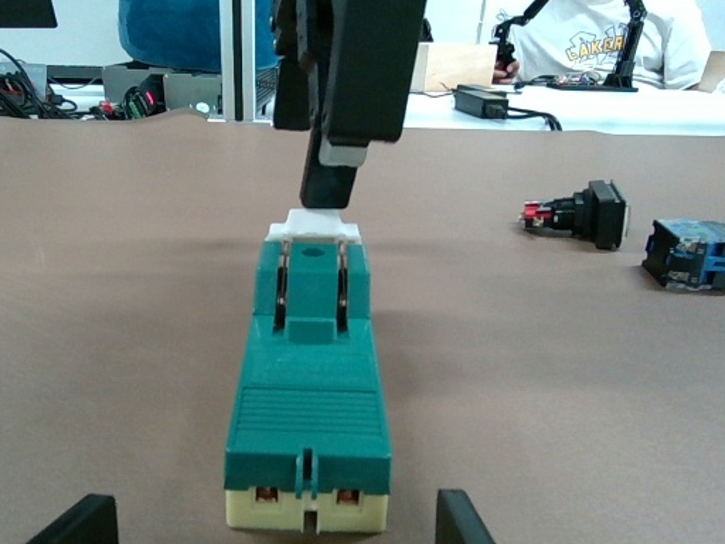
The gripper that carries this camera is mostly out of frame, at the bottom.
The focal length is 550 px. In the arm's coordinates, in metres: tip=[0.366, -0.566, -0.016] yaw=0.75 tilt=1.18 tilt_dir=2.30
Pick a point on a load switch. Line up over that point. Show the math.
Load switch: pixel (307, 390)
Spot straight below the gripper: (274, 518)
Error right in the image ≈ 0.009 m
Error up in the image ≈ 0.013 m
Image right, in the arm's axes = (cos(yaw), sin(yaw)) = (cos(0.75), sin(0.75)) = (0.732, 0.682)
Image up, in the arm's axes = (-sin(yaw), cos(yaw)) = (-0.682, 0.732)
Move = error right × image right + error up × image up = 0.009 × (0.732, 0.682) + 0.013 × (-0.682, 0.732) = (-0.002, 0.016) m
New position = tip + move = (0.366, -0.566) + (-0.002, 0.016) = (0.364, -0.550) m
Length of the move = √((-0.002)² + 0.016²) = 0.016 m
Lined up to begin with (within 0.02 m)? 0.016 < 0.02, so yes
